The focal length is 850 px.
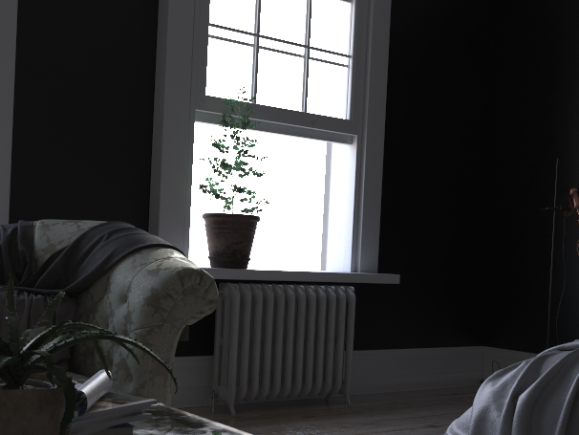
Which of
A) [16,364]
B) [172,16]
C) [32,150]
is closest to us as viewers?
[16,364]

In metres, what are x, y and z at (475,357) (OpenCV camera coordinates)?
(1.55, 1.17, 7.09)

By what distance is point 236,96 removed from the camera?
5.58 metres

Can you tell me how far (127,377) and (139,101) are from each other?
2271 mm

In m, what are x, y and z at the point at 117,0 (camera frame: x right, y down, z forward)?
(-1.04, -1.31, 5.16)

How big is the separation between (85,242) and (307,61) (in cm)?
257

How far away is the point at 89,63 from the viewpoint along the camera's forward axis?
504 centimetres

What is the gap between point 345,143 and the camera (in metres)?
6.19

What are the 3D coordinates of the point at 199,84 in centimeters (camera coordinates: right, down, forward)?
(-57, -83, 537)

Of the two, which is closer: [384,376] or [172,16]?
[172,16]

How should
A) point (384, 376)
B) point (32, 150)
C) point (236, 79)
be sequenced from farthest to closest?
point (384, 376) → point (236, 79) → point (32, 150)

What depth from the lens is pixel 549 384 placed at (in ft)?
11.4

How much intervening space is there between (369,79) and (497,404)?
126 inches

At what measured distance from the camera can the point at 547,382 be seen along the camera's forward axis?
3472 millimetres

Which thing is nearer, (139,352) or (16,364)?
(16,364)

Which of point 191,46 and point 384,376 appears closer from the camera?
point 191,46

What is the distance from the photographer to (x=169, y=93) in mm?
5206

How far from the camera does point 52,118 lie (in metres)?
4.89

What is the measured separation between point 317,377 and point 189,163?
64.7 inches

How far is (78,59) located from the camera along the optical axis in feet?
16.4

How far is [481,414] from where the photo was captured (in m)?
3.57

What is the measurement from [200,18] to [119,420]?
3.88 meters

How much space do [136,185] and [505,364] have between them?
3524 millimetres
